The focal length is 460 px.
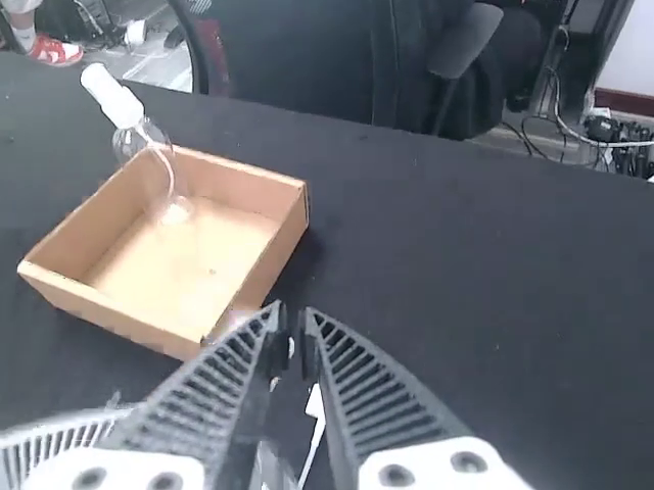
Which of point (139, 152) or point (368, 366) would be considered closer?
point (368, 366)

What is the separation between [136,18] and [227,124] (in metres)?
1.929

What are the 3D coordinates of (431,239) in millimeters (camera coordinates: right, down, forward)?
(87, 0, 359)

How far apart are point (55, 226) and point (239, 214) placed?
0.514ft

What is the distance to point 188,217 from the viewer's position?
38.6 centimetres

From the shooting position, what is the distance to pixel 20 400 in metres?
0.304

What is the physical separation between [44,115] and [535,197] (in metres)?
0.484

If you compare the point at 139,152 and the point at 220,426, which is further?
the point at 139,152

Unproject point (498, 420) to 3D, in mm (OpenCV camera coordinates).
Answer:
(107, 109, 279)

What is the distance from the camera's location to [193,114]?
467 millimetres

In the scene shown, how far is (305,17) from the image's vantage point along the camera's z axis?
570 millimetres

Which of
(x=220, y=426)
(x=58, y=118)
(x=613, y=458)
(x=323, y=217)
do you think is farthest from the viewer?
(x=58, y=118)

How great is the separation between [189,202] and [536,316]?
0.923 feet

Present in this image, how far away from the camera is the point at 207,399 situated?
91 mm

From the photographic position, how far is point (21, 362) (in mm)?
319

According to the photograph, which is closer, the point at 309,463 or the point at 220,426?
the point at 220,426

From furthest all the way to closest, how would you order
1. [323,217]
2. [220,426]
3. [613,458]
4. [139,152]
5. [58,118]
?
[58,118], [323,217], [139,152], [613,458], [220,426]

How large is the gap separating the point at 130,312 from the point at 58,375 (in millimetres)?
80

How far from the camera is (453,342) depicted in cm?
30.9

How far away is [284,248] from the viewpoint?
0.341m

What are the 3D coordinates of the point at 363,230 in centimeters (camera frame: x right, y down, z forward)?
(3.4, -0.8, 36.8)

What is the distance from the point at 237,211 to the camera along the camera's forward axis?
0.387 meters

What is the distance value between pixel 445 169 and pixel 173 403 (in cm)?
35.2
